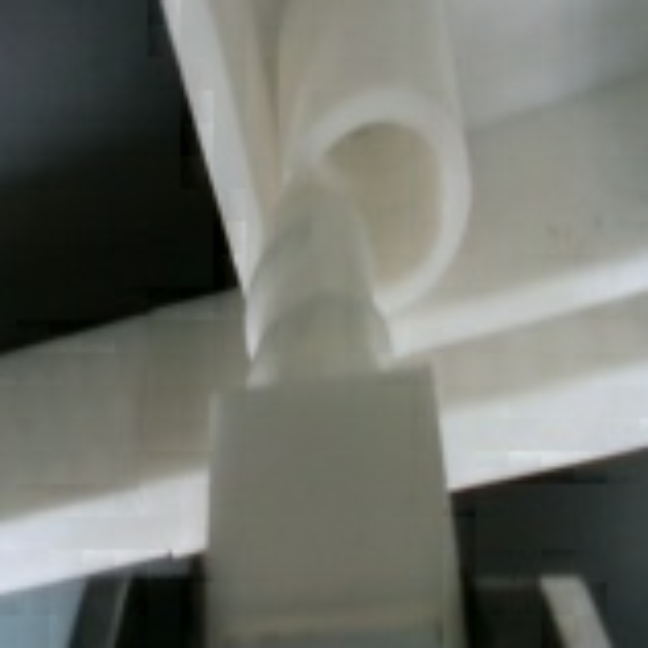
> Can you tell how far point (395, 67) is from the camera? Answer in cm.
11.5 cm
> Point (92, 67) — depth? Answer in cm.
13.2 cm
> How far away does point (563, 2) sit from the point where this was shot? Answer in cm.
13.0 cm
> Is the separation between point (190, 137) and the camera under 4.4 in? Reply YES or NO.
NO
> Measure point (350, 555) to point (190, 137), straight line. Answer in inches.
3.5 in
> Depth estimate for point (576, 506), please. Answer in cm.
22.8 cm
